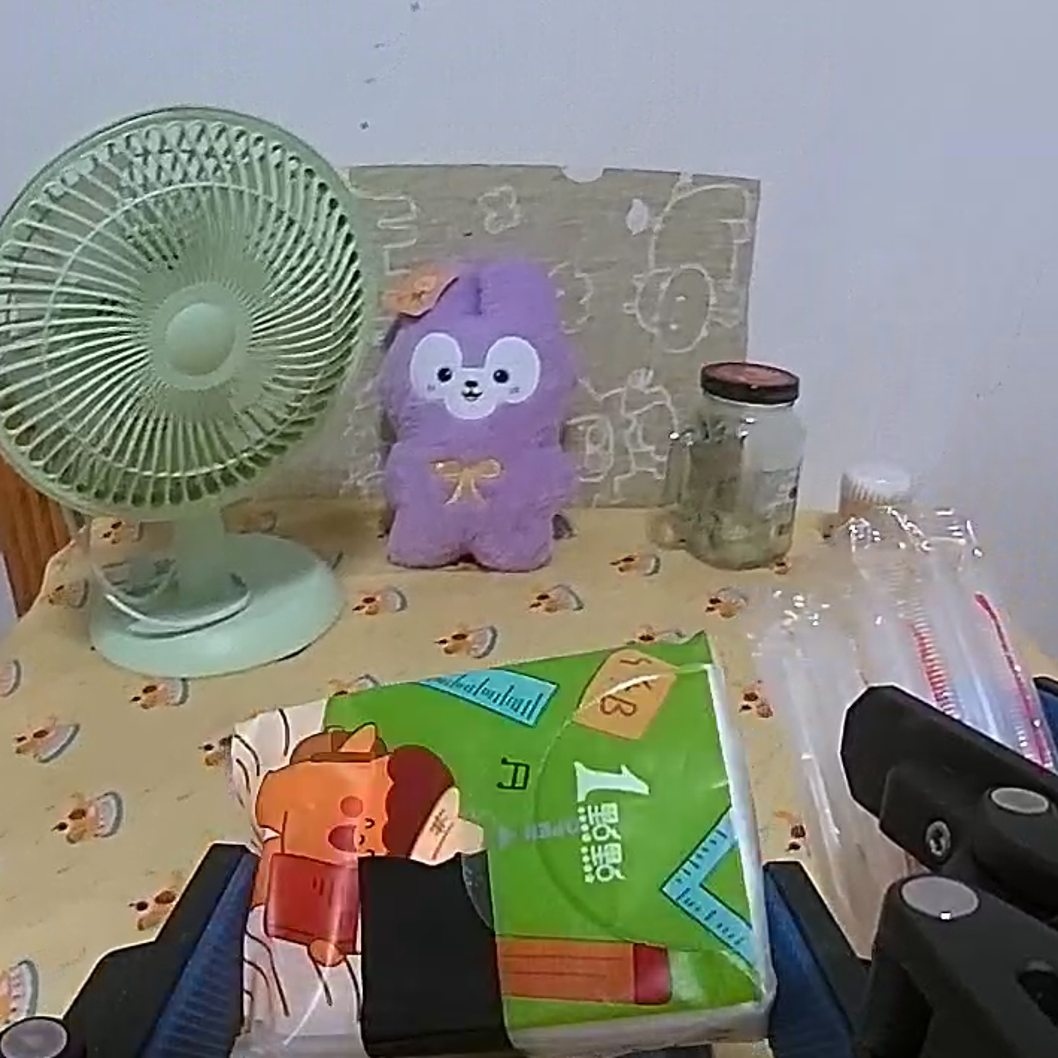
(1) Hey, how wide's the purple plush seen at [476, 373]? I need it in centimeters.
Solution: 12.3 centimeters.
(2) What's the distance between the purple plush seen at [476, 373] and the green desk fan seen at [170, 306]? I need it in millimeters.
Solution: 268 millimeters.
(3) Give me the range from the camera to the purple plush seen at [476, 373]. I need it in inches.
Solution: 24.5 inches.
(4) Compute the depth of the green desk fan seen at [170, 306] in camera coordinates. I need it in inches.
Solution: 15.5 inches.
